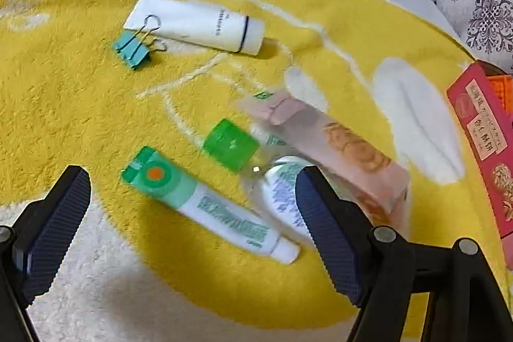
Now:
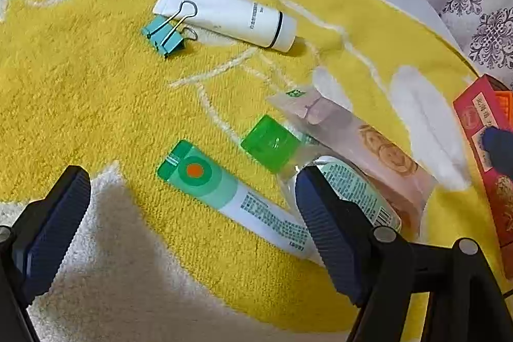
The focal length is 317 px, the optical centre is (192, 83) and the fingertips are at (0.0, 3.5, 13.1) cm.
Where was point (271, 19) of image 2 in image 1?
[237, 24]
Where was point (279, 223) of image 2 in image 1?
[238, 222]
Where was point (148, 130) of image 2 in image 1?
[114, 139]
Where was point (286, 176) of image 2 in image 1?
[248, 177]
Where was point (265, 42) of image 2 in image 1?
[234, 47]
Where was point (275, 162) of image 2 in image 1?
[234, 164]
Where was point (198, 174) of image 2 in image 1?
[158, 177]
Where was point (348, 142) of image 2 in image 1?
[312, 141]
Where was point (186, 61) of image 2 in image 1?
[153, 71]
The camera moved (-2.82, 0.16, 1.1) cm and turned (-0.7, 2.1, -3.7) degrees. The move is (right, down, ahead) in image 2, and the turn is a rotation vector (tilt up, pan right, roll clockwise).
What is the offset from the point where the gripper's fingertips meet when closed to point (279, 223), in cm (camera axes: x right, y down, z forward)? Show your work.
Same point in image 1: (238, 222)
Lens distortion: too large to triangulate
Estimated depth ≈ 13.6 cm
Right of the camera ≈ 4.1 cm
Down from the camera ≈ 6.6 cm
Offset = (right, down, depth) - fingertips = (4.1, 6.6, 13.6) - (0.0, 3.5, 13.1) = (4.1, 3.1, 0.5) cm
Between the fingers? no
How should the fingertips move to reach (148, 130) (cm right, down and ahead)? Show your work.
Same point in image 1: (114, 139)
Lens distortion: small
Corrected for the turn = (114, 139) rotated by (0.7, -2.1, 3.7) degrees = (98, 130)
Disparity in x = 98 - 148 = -50 px
Pixels from centre = 98 - 192 = -94 px
Depth = (focal length × move right - pixels from centre × move ahead) / disparity = (317 × (-2.82) - (-94) × 1.1) / (-50) = (-893.94 - (-103.4)) / (-50) = -790.54 / (-50) = 15.8 cm
Right of the camera = (x - centre x) × depth / focal length = (148 - 192) × 15.8 / 317 = -2.2 cm
Down from the camera = (y - centre y) × depth / focal length = (130 - 83) × 15.8 / 317 = 2.3 cm
Offset = (right, down, depth) - fingertips = (-2.2, 2.3, 15.8) - (0.0, 3.5, 13.1) = (-2.2, -1.2, 2.7) cm
Between the fingers? no
